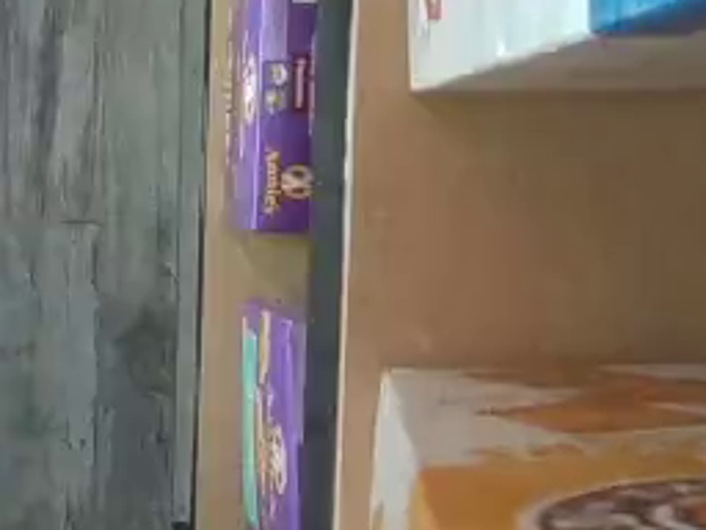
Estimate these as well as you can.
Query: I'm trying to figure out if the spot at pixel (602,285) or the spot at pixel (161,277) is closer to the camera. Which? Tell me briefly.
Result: Looks like the spot at pixel (602,285).
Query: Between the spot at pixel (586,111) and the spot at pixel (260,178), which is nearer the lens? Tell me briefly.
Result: That's the spot at pixel (586,111).
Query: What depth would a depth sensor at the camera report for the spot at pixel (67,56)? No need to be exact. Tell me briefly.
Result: Estimated at 1032mm.
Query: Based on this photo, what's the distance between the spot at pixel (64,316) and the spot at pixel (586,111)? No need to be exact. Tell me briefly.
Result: That's roughly 739mm.
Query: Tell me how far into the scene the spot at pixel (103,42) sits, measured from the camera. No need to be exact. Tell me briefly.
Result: Its depth is about 1035mm.
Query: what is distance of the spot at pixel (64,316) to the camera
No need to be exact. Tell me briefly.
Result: It's 1037mm away.
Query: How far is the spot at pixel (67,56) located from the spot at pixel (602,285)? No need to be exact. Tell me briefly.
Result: About 742mm apart.
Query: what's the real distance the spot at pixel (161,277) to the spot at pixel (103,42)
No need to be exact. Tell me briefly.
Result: roughly 150mm
